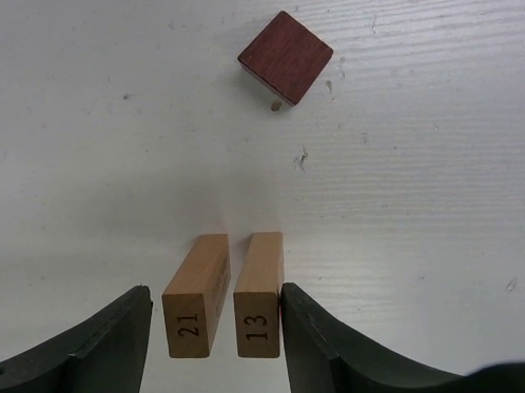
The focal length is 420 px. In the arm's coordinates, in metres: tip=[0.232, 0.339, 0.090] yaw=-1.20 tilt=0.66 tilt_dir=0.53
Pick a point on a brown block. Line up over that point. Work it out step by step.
Brown block: at (193, 297)
Spot straight below the gripper: (215, 293)
Error right in the image ≈ -0.005 m
Error up in the image ≈ 0.003 m
Image right, in the arm's axes = (cos(yaw), sin(yaw)) = (cos(-1.20), sin(-1.20)) = (0.362, -0.932)
Image up, in the arm's axes = (-sin(yaw), cos(yaw)) = (0.932, 0.362)
Move = error right * image right + error up * image up = -0.005 * (0.362, -0.932) + 0.003 * (0.932, 0.362) = (0.001, 0.006) m
Goal = tip + move = (0.232, 0.339) + (0.001, 0.006) = (0.233, 0.345) m
Length of the move = sqrt(0.001^2 + 0.006^2) = 0.006 m
Lined up before moving (within 0.02 m)? 0.006 < 0.02, so yes
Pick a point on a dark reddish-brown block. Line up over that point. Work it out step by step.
Dark reddish-brown block: at (287, 57)
Spot straight below the gripper: (215, 293)
Error right in the image ≈ 0.025 m
Error up in the image ≈ 0.087 m
Image right, in the arm's axes = (cos(yaw), sin(yaw)) = (cos(-1.20), sin(-1.20)) = (0.362, -0.932)
Image up, in the arm's axes = (-sin(yaw), cos(yaw)) = (0.932, 0.362)
Move = error right * image right + error up * image up = 0.025 * (0.362, -0.932) + 0.087 * (0.932, 0.362) = (0.090, 0.008) m
Goal = tip + move = (0.232, 0.339) + (0.090, 0.008) = (0.322, 0.347) m
Length of the move = sqrt(0.090^2 + 0.008^2) = 0.090 m
Lined up before moving (within 0.02 m)? 0.090 >= 0.02, so no
